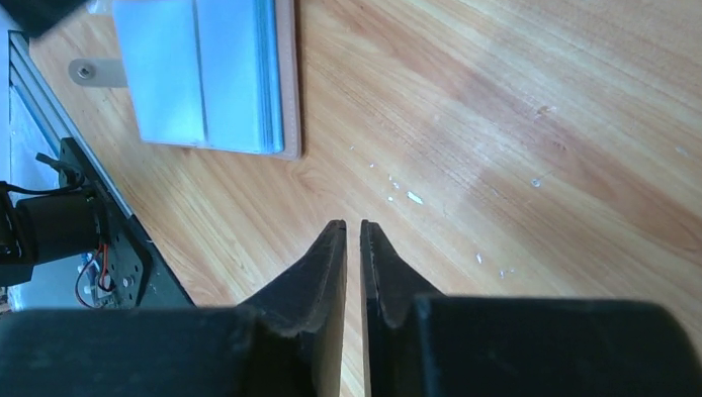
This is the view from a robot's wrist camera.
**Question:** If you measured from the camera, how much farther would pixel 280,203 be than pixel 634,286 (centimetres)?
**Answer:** 11.4

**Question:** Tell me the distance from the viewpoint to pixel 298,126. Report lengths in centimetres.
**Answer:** 23.0

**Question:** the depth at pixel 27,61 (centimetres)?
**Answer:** 52.9

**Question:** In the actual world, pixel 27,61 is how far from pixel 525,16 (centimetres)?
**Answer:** 60.9

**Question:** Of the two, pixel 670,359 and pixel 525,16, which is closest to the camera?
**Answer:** pixel 670,359

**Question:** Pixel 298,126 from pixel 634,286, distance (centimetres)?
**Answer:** 16.4

